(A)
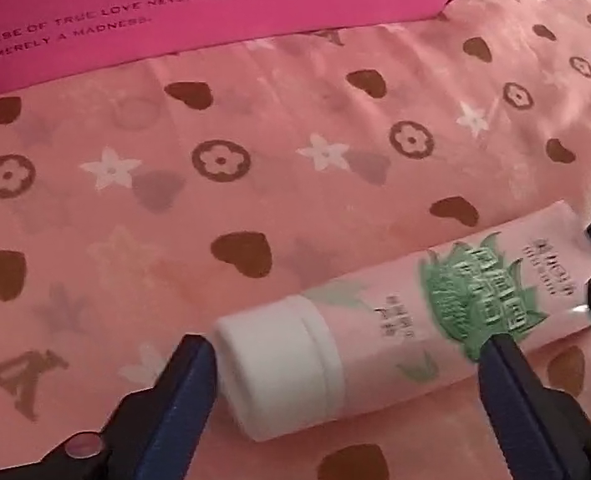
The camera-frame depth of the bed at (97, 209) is 16.3 centimetres.
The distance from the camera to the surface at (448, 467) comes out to 13.2 centimetres.
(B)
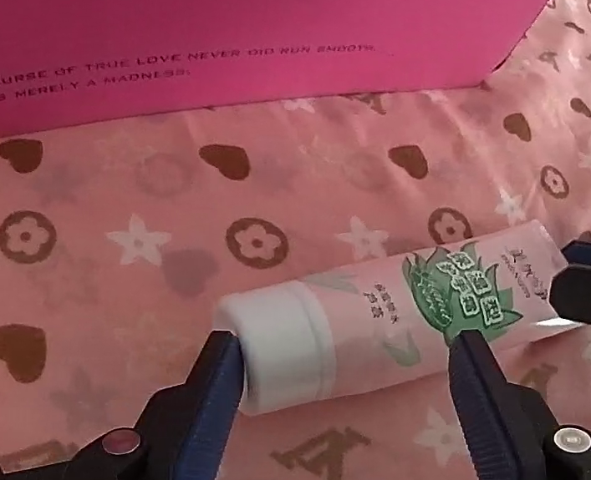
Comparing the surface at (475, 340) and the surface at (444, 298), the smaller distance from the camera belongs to the surface at (475, 340).
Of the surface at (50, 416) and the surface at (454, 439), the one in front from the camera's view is the surface at (50, 416).
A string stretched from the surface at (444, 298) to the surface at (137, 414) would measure 9.5 centimetres.
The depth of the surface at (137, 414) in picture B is 13.5 centimetres.
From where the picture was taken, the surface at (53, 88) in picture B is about 16.5 centimetres away.
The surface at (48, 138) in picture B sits 17.8 centimetres from the camera.
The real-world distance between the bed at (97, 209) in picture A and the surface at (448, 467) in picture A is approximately 13.5 centimetres.
